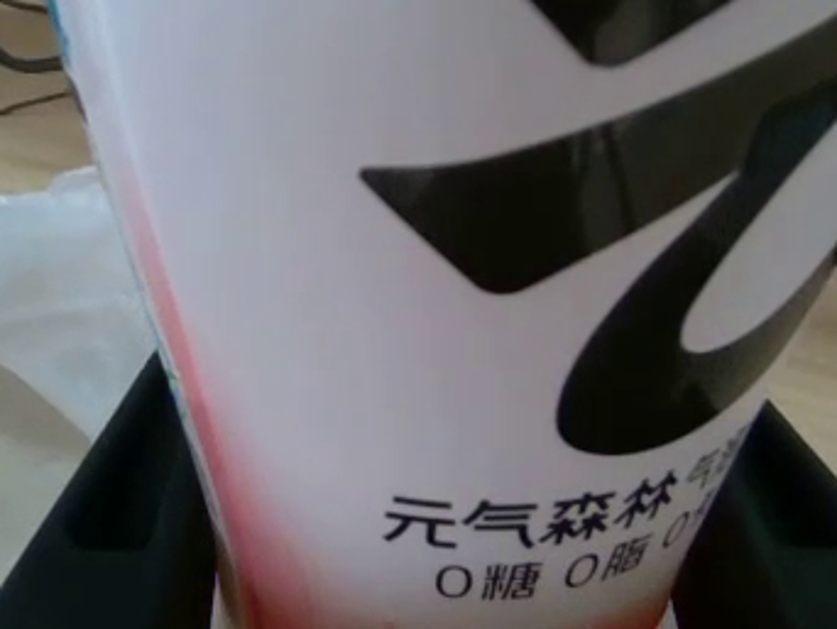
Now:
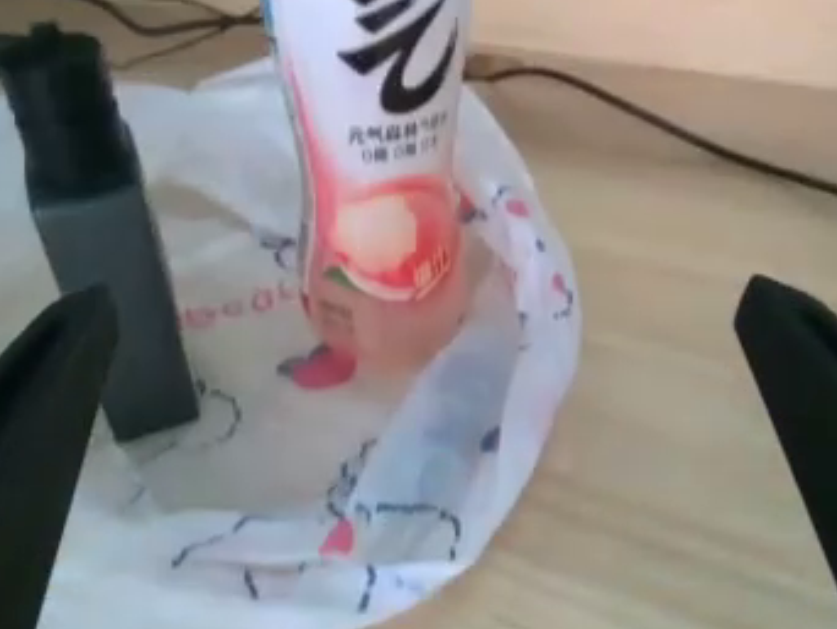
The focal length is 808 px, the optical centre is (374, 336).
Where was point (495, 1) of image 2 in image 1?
hidden
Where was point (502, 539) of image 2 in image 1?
out of view
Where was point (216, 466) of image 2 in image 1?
out of view
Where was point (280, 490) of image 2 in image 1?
out of view
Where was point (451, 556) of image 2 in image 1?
out of view
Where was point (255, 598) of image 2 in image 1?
out of view
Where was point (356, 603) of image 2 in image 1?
out of view
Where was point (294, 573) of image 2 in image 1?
out of view
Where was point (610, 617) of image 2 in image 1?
out of view
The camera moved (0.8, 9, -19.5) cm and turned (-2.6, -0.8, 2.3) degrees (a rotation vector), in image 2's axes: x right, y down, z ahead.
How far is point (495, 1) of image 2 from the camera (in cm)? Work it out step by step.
Match in image 1: hidden, so can't triangulate
Depth ~ 56.2 cm
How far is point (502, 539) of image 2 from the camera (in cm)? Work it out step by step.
Match in image 1: out of view, so can't triangulate
Depth ~ 26.2 cm
